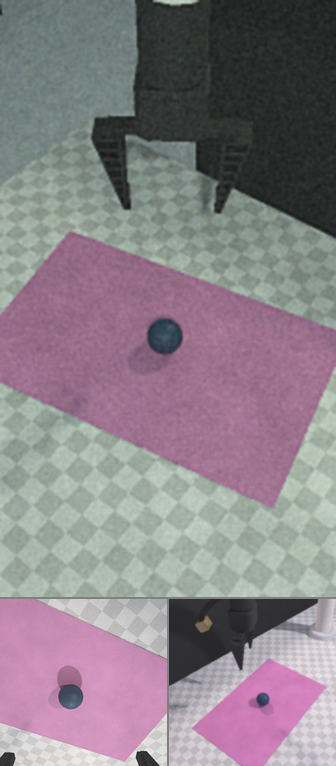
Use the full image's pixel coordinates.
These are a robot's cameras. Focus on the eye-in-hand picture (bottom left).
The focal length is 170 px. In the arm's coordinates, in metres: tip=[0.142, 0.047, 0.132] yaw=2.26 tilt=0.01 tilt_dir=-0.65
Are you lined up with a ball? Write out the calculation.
Ball: at (70, 696)
Going straight down, the gripper lands at: (75, 664)
Offset right in the image ≈ -0.006 m
Offset up in the image ≈ -0.034 m
Image right, in the arm's axes = (cos(yaw), sin(yaw)) = (cos(2.26), sin(2.26)) = (-0.636, 0.772)
Image up, in the arm's axes = (-sin(yaw), cos(yaw)) = (-0.772, -0.636)
Move = offset right * image right + offset up * image up = -0.006 * (-0.636, 0.772) + (-0.034) * (-0.772, -0.636) = (0.030, 0.017) m
Target = tip + move = (0.142, 0.047) + (0.030, 0.017) = (0.172, 0.064) m
Distance to move = sqrt(0.030^2 + 0.017^2) = 0.034 m
Lined up (within 0.02 m)? 0.034 >= 0.02, so no
